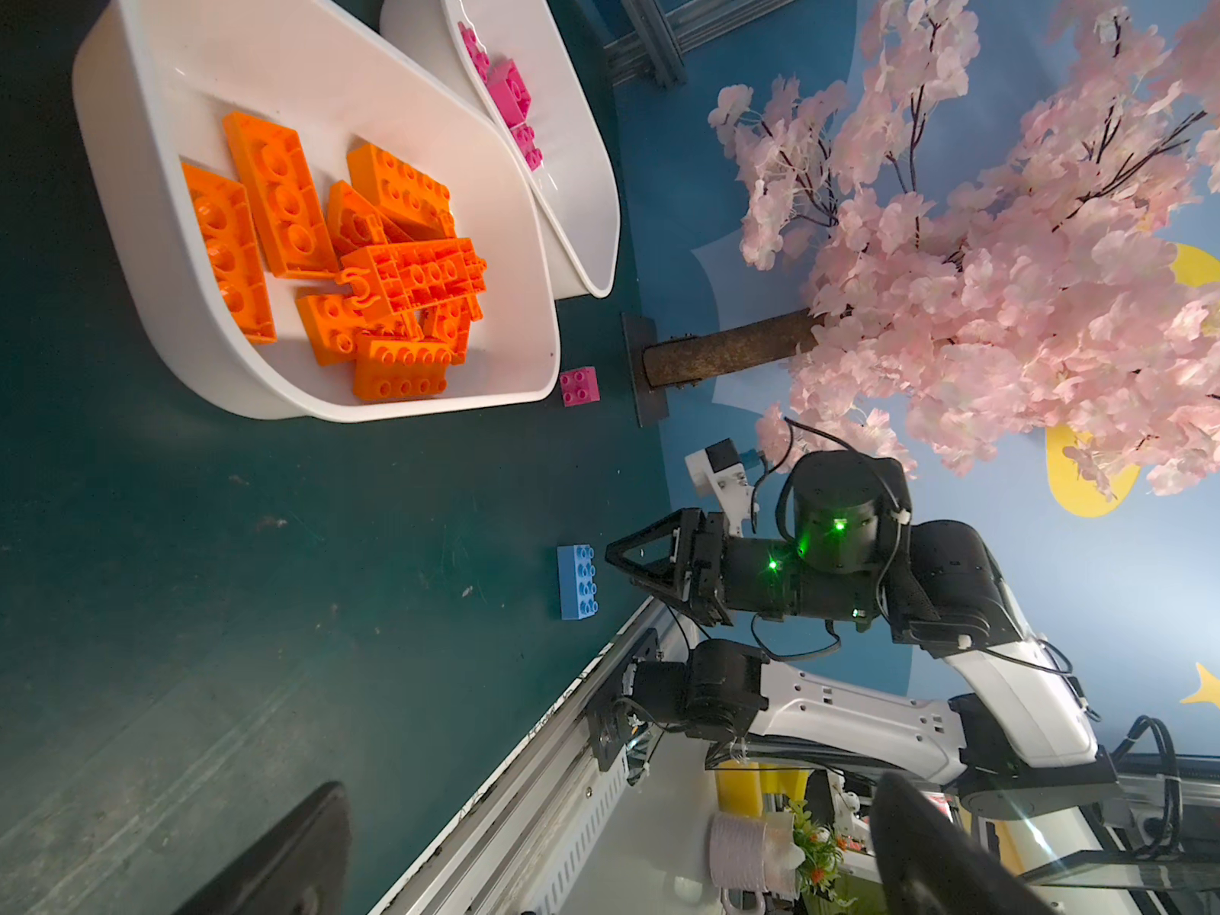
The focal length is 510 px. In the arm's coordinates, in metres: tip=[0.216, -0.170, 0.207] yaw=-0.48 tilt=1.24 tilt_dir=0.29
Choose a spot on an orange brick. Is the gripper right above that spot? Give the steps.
Orange brick: at (410, 198)
Going straight down, the gripper lands at: (87, 736)
Gap right in the picture ~ 0.082 m
Gap up in the picture ~ 0.264 m
Picture right, in the arm's axes = (cos(yaw), sin(yaw)) = (cos(-0.48), sin(-0.48)) = (0.887, -0.462)
Picture up, in the arm's axes = (-sin(yaw), cos(yaw)) = (0.462, 0.887)
Move = gap right * picture right + gap up * picture up = 0.082 * (0.887, -0.462) + 0.264 * (0.462, 0.887) = (0.195, 0.196) m
New position = tip + move = (0.216, -0.170) + (0.195, 0.196) = (0.411, 0.026) m
Length of the move = sqrt(0.195**2 + 0.196**2) = 0.276 m
Lined up (within 0.02 m)? 0.276 >= 0.02, so no
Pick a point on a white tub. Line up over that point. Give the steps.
White tub: at (176, 62)
Going straight down, the gripper lands at: (87, 736)
Gap right in the picture ~ -0.022 m (as if seen from straight overhead; perspective puts the point's pixel right of the landing spot)
Gap up in the picture ~ 0.244 m
Picture right, in the arm's axes = (cos(yaw), sin(yaw)) = (cos(-0.48), sin(-0.48)) = (0.887, -0.462)
Picture up, in the arm's axes = (-sin(yaw), cos(yaw)) = (0.462, 0.887)
Move = gap right * picture right + gap up * picture up = -0.022 * (0.887, -0.462) + 0.244 * (0.462, 0.887) = (0.093, 0.227) m
New position = tip + move = (0.216, -0.170) + (0.093, 0.227) = (0.309, 0.057) m
Length of the move = sqrt(0.093**2 + 0.227**2) = 0.245 m
Lined up before moving (within 0.02 m)? 0.245 >= 0.02, so no
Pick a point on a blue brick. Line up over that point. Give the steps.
Blue brick: at (573, 557)
Going straight down, the gripper lands at: (87, 736)
Gap right in the picture ~ 0.310 m
Gap up in the picture ~ 0.098 m
Picture right, in the arm's axes = (cos(yaw), sin(yaw)) = (cos(-0.48), sin(-0.48)) = (0.887, -0.462)
Picture up, in the arm's axes = (-sin(yaw), cos(yaw)) = (0.462, 0.887)
Move = gap right * picture right + gap up * picture up = 0.310 * (0.887, -0.462) + 0.098 * (0.462, 0.887) = (0.320, -0.056) m
New position = tip + move = (0.216, -0.170) + (0.320, -0.056) = (0.536, -0.226) m
Length of the move = sqrt(0.320**2 + (-0.056)**2) = 0.325 m
Lined up before moving (within 0.02 m)? 0.325 >= 0.02, so no
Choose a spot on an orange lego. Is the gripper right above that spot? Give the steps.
Orange lego: at (268, 154)
Going straight down, the gripper lands at: (87, 736)
Gap right in the picture ~ 0.014 m
Gap up in the picture ~ 0.234 m
Picture right, in the arm's axes = (cos(yaw), sin(yaw)) = (cos(-0.48), sin(-0.48)) = (0.887, -0.462)
Picture up, in the arm's axes = (-sin(yaw), cos(yaw)) = (0.462, 0.887)
Move = gap right * picture right + gap up * picture up = 0.014 * (0.887, -0.462) + 0.234 * (0.462, 0.887) = (0.121, 0.201) m
New position = tip + move = (0.216, -0.170) + (0.121, 0.201) = (0.337, 0.031) m
Length of the move = sqrt(0.121**2 + 0.201**2) = 0.235 m
Lined up (within 0.02 m)? 0.235 >= 0.02, so no
